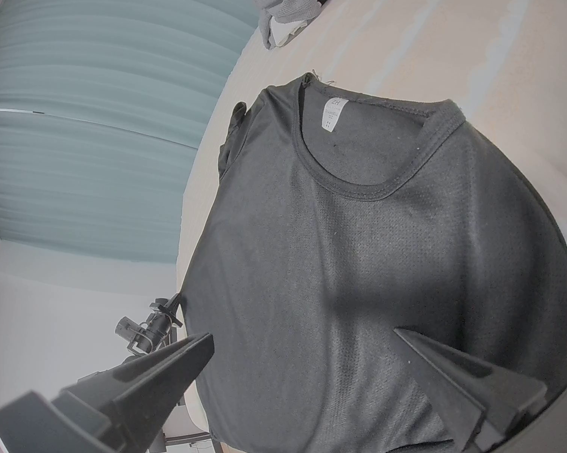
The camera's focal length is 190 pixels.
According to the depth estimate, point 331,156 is 15.1 centimetres from the camera.
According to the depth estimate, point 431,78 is 8.8 centimetres from the camera.
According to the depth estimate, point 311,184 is 16.5 centimetres from the camera.
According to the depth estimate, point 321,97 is 17.2 centimetres from the camera.
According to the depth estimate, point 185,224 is 95.0 centimetres from the camera.
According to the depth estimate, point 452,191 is 7.3 centimetres from the camera.
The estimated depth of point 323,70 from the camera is 18.4 centimetres.
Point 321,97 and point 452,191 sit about 15.4 centimetres from each other.
